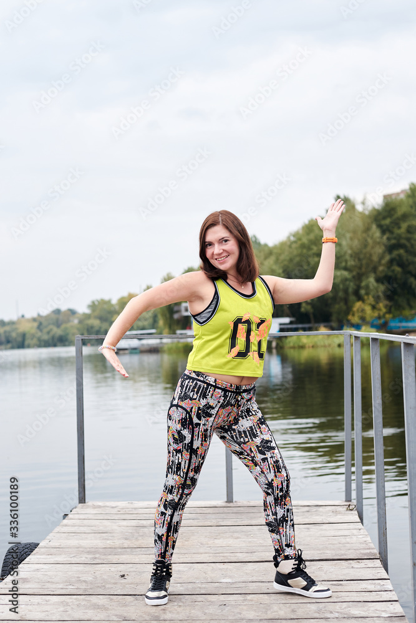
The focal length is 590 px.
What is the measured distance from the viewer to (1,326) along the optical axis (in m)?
53.2

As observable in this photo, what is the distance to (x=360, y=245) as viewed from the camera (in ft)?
139

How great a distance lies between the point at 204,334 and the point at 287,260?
44.1 meters

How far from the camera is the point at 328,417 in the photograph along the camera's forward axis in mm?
12906

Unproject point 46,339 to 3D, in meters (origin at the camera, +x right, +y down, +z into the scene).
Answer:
(-16.62, 2.86, 60.31)

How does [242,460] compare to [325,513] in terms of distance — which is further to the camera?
[325,513]

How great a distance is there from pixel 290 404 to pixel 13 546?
39.7 ft

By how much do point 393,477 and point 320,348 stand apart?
3232 centimetres

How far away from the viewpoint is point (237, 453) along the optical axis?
2256 mm

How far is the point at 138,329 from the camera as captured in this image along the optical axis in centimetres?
5850

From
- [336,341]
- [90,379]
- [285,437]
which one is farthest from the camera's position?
[336,341]

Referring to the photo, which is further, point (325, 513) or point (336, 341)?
point (336, 341)

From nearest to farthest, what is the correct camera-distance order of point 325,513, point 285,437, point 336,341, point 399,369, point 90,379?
1. point 325,513
2. point 285,437
3. point 399,369
4. point 90,379
5. point 336,341

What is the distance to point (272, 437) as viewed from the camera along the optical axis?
2248 millimetres

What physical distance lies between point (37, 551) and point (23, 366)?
42.4 meters

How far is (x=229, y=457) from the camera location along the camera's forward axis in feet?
11.8

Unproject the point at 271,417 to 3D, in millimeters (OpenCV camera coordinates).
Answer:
(1419, 2358, 13078)

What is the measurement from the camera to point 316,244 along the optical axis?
44.5m

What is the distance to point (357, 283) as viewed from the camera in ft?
138

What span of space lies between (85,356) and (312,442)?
5733 centimetres

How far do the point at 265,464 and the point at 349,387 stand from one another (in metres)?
1.61

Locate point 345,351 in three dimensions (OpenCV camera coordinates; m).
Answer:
(0.85, 0.24, 3.62)
